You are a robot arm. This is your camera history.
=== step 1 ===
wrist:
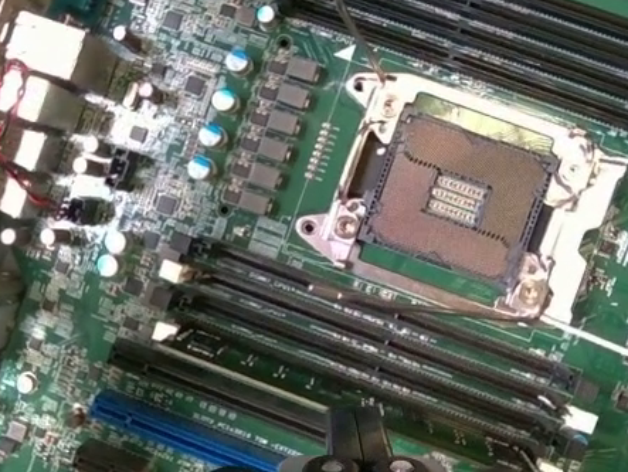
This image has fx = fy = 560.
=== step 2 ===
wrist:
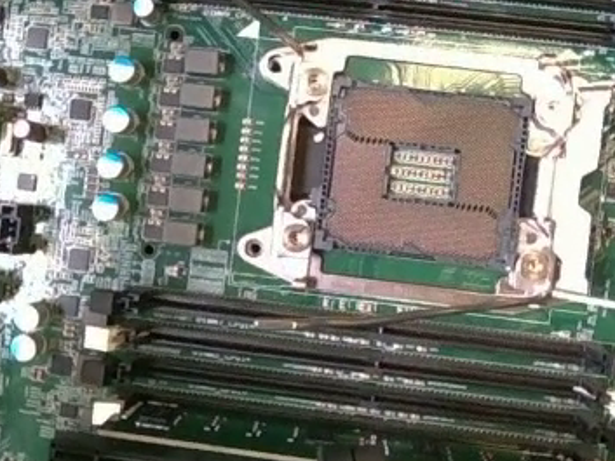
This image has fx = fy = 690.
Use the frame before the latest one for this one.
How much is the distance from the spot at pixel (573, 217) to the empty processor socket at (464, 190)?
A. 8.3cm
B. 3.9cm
B.
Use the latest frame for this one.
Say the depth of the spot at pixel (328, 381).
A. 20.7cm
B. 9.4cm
A.
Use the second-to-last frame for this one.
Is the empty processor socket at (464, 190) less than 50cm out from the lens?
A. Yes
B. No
A.
